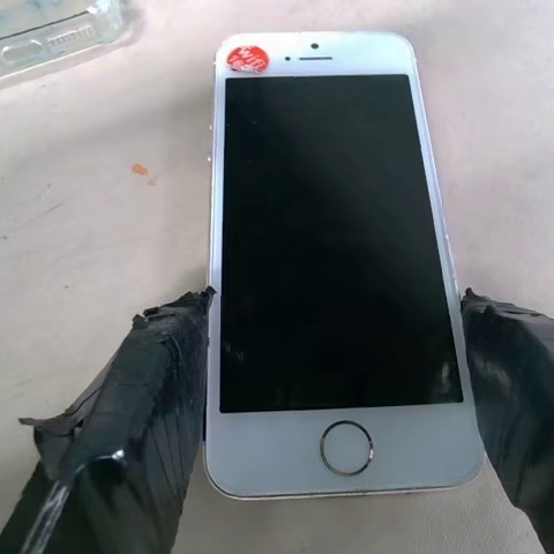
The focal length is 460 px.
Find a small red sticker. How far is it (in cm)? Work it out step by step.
Pixel: (246, 54)
Opposite edges: (226, 59), (269, 59)
Span in pixels = 269 - 226 = 43 px
Actual span ≈ 1.2 cm
Distance from the camera = focal length × actual span / span in pixels = 460 × 1.2 / 43 = 12.8 cm
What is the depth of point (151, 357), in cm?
6.9
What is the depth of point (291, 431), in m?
0.093
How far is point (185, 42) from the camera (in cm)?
14.6
